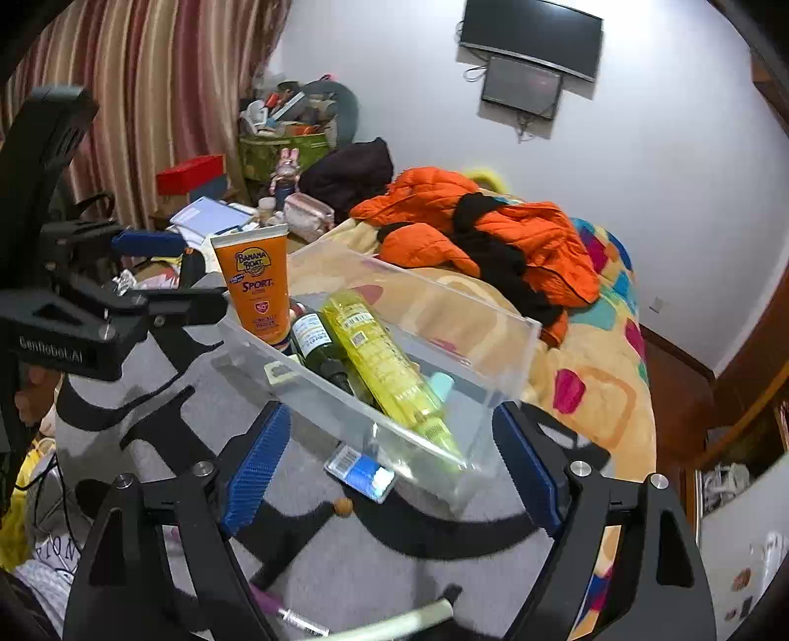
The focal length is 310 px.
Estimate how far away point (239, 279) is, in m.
0.216
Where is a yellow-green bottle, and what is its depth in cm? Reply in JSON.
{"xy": [404, 395], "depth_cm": 22.3}
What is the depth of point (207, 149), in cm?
137.1
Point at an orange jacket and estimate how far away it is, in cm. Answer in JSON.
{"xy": [425, 194], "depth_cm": 72.2}
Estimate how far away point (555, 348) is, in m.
0.589
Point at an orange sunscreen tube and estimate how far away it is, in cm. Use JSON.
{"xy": [253, 259], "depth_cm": 21.3}
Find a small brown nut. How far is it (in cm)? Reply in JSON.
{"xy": [343, 506], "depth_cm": 18.8}
